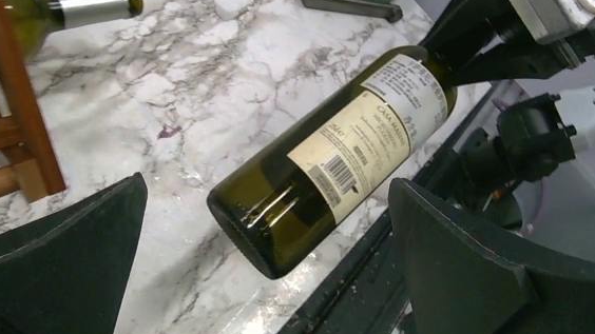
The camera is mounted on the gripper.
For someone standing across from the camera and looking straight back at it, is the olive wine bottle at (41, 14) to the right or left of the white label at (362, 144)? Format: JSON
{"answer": "right"}
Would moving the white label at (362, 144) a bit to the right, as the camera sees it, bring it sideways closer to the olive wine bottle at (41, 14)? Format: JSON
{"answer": "no"}
